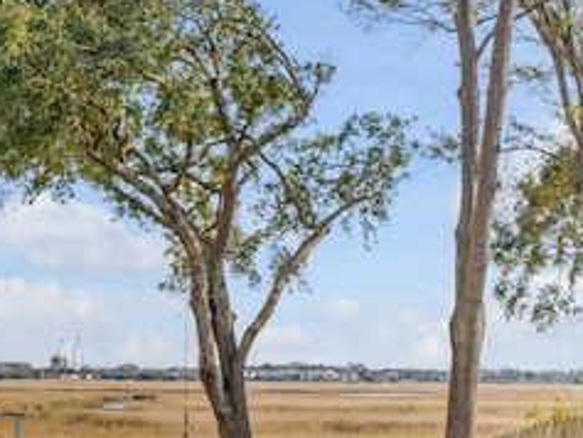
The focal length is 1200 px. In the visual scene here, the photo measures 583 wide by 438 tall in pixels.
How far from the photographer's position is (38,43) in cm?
1671

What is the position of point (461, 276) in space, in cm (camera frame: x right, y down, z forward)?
(222, 77, 1597)

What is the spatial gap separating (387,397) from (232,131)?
1901 centimetres

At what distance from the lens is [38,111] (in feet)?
56.7

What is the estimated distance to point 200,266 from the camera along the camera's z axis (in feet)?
64.2

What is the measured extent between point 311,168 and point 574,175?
509 cm

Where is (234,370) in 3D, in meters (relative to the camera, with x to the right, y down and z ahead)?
(-0.94, 2.51, 19.80)

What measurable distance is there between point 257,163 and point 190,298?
2749mm

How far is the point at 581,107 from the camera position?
21.8 m

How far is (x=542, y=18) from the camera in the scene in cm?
2150

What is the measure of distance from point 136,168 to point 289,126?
2691mm

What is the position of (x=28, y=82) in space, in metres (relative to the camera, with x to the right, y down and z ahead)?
(-3.65, -1.89, 16.57)

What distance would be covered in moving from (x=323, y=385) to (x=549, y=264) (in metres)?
13.9

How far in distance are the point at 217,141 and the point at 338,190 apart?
96.5 inches

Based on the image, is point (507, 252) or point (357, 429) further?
point (357, 429)

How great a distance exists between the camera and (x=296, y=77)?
814 inches

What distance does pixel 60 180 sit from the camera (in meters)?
20.0

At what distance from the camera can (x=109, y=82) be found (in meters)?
17.9

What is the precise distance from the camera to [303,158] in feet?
70.0
